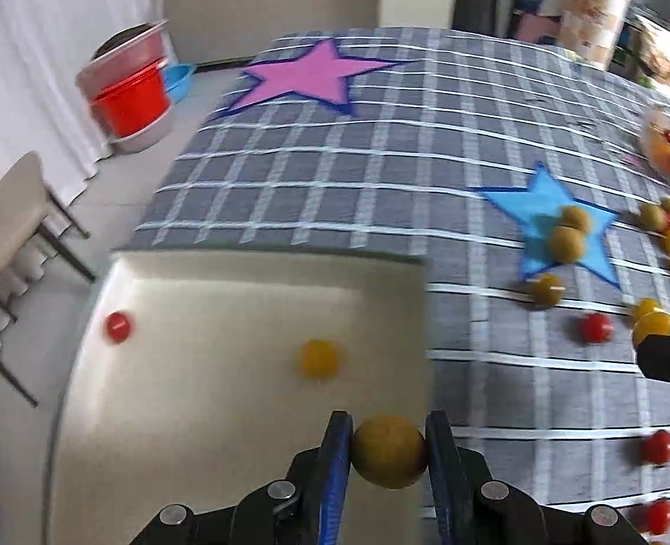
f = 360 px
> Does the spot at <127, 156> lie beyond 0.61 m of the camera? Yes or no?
yes
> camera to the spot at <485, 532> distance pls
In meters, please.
0.057 m, roughly.
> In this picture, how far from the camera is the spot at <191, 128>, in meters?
The camera is 1.376 m from the spot at <191, 128>.
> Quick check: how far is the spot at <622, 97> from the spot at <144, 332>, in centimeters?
They're about 63.3 cm apart.
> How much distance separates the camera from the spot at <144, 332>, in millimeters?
Maybe 213 mm.
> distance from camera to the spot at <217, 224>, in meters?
The spot at <217, 224> sits about 0.262 m away.
